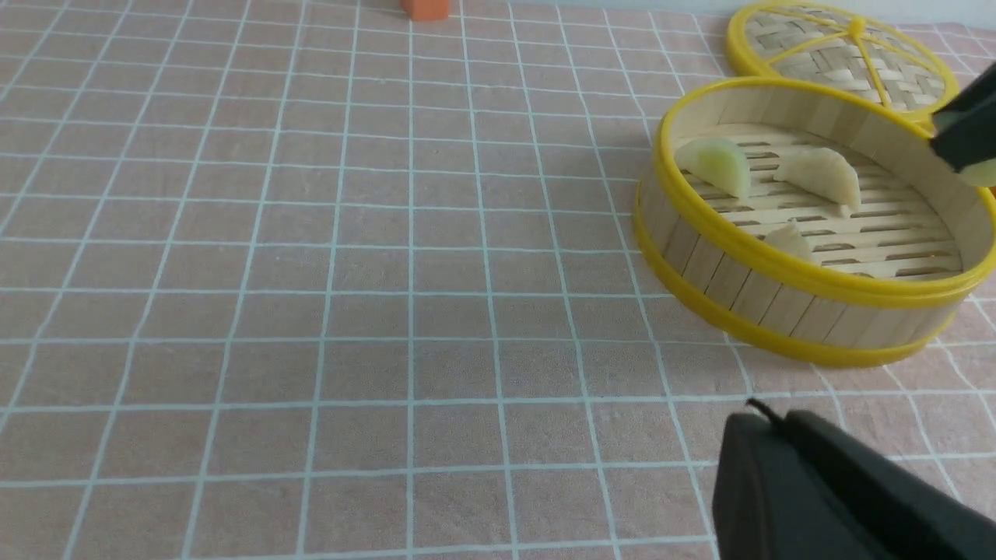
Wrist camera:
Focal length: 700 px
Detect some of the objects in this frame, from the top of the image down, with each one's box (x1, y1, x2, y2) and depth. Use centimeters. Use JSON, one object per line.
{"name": "round bamboo steamer basket", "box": [726, 2, 959, 131], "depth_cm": 64.0}
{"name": "round bamboo steamer basket", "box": [633, 77, 996, 367], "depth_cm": 39.1}
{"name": "white dumpling", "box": [675, 137, 751, 201], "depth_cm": 48.2}
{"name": "white dumpling", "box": [773, 147, 861, 212], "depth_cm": 48.6}
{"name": "white dumpling", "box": [763, 221, 815, 263], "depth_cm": 43.6}

